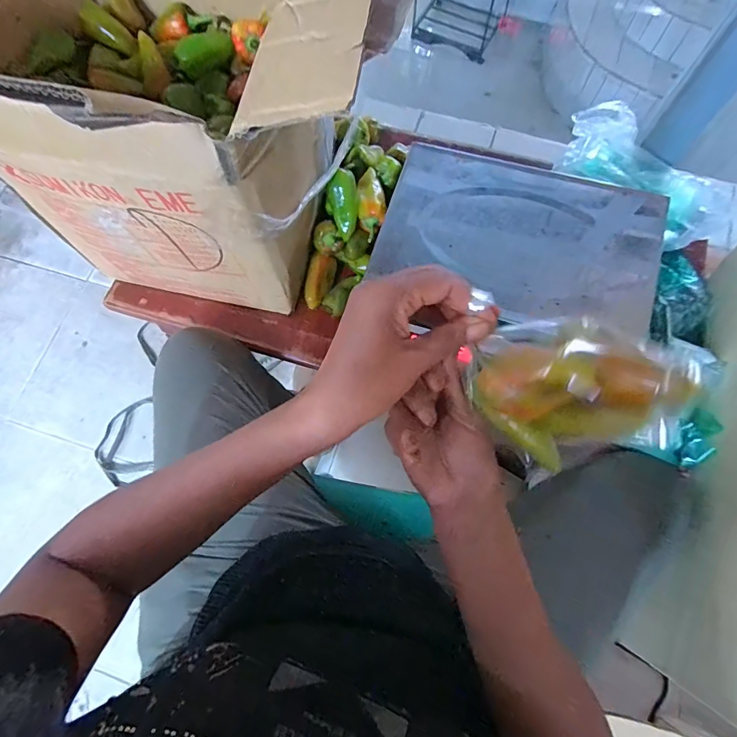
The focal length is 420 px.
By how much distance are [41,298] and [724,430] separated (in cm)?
145.8

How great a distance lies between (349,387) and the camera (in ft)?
0.831

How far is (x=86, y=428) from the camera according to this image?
1035mm

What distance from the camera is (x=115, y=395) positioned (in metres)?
1.053

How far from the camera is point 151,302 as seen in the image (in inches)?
25.39

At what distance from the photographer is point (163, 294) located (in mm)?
644

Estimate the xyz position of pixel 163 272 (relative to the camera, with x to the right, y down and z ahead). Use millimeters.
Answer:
(-279, -131, 573)

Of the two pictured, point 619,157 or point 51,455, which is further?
point 51,455

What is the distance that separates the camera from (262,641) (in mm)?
333

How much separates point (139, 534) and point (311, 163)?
0.429 meters

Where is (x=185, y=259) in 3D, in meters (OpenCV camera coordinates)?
(-0.227, -0.136, 0.523)

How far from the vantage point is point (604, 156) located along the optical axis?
1.974ft

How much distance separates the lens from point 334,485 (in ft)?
1.790

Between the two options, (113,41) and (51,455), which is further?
(51,455)

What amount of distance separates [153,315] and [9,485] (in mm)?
749

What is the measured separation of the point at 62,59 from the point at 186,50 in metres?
0.148

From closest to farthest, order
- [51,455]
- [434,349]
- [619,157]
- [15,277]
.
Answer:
[434,349] → [619,157] → [51,455] → [15,277]

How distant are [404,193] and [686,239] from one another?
0.400 metres

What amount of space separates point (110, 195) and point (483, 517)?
45.5 cm

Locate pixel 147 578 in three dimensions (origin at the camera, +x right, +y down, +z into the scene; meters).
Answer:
(-0.167, 0.158, 0.318)

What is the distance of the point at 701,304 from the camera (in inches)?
23.04

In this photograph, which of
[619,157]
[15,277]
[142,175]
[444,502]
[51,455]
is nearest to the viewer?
[444,502]

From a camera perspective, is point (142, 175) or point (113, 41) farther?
point (113, 41)
